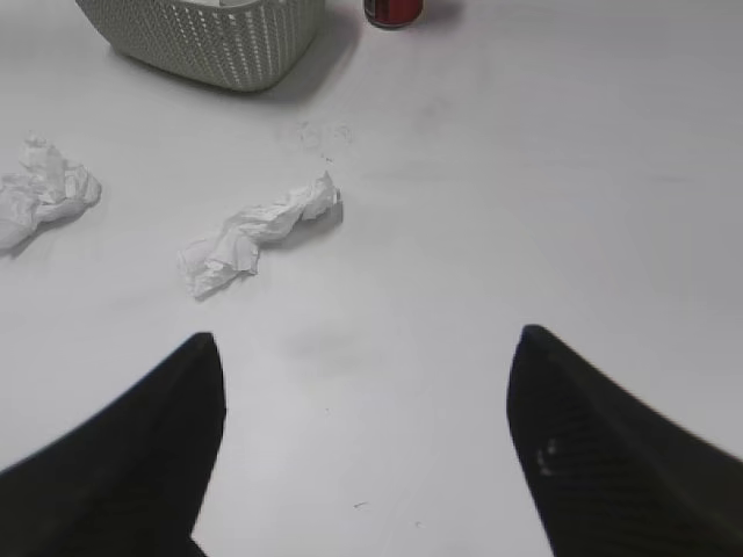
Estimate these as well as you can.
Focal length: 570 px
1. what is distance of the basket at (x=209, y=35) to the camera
approximately 41.9 cm
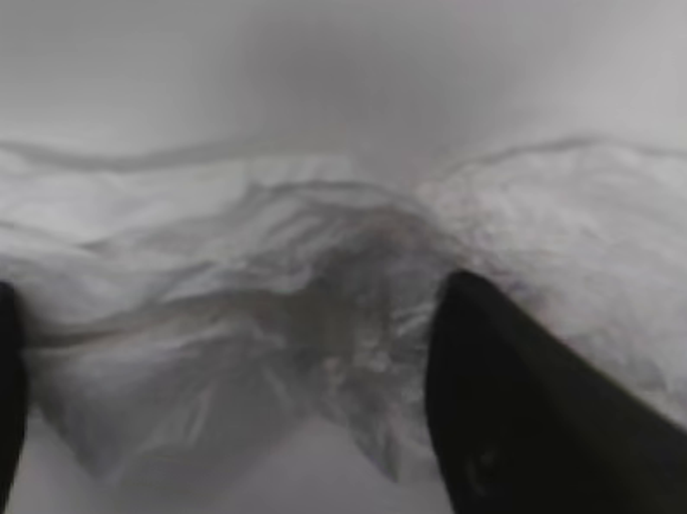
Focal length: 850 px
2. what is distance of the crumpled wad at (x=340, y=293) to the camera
approximately 11.8 cm
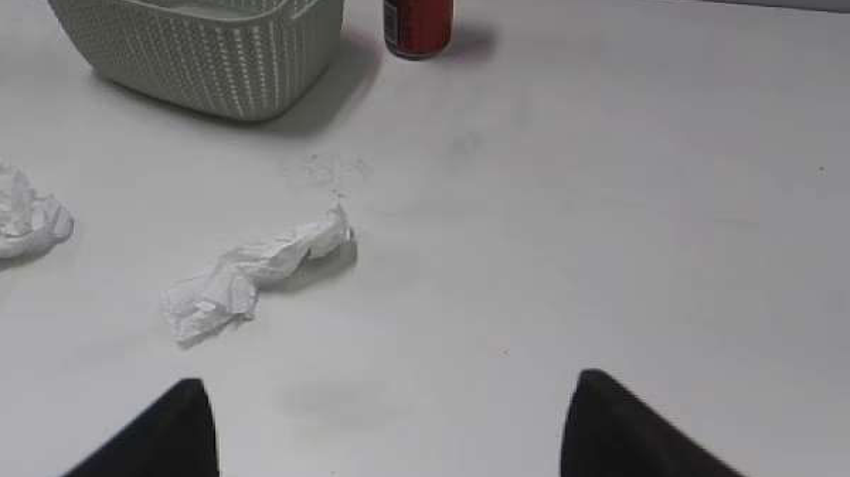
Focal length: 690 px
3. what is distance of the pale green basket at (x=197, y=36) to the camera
approximately 44.6 cm
